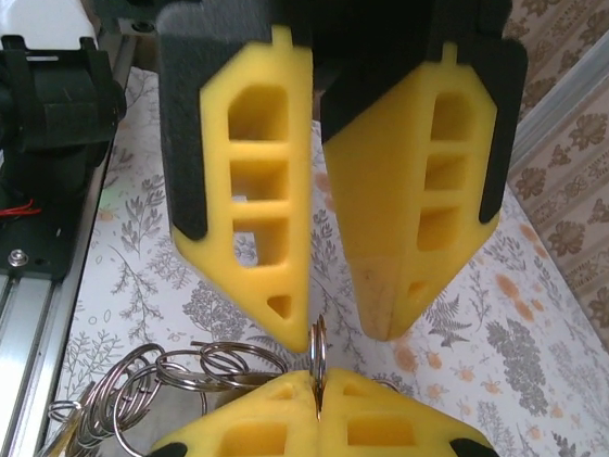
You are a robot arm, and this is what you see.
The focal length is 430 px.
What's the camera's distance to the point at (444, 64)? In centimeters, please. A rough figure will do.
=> 8 centimeters
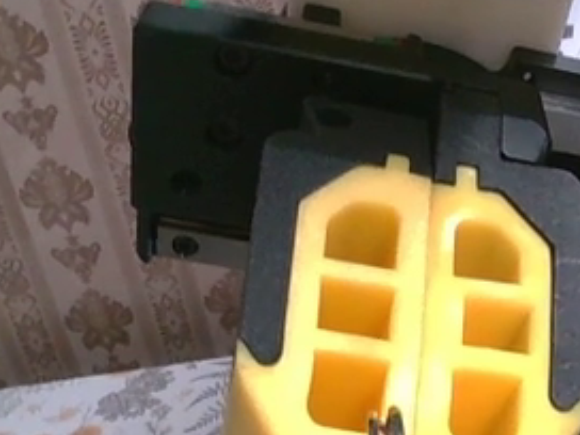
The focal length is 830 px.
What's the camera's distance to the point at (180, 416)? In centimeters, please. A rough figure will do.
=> 70 centimeters
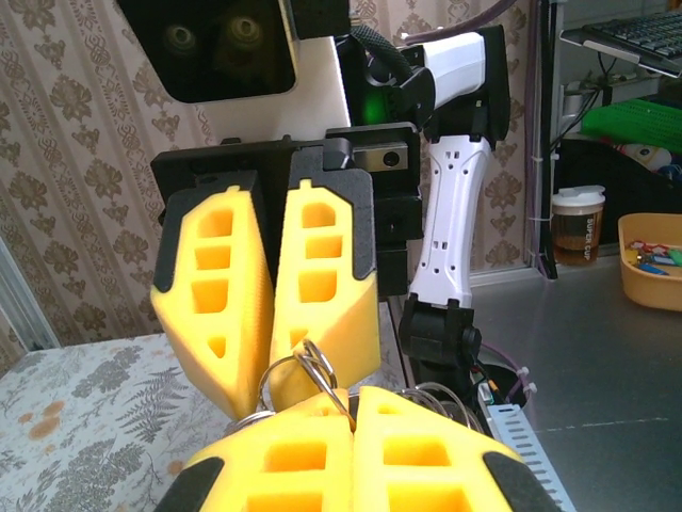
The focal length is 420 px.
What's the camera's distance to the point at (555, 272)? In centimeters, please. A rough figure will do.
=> 76 centimeters
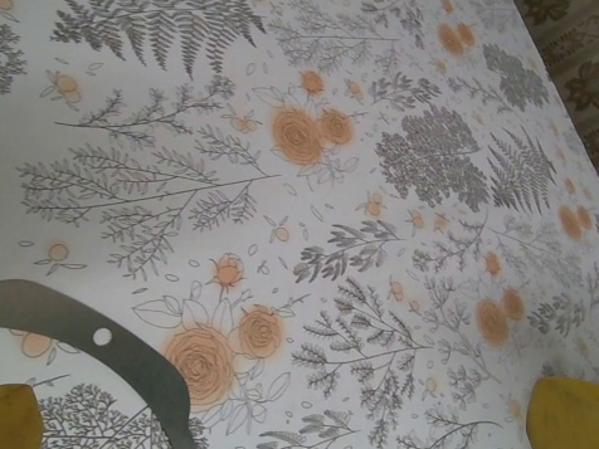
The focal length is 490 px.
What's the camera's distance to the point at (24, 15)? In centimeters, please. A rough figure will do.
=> 25 centimeters
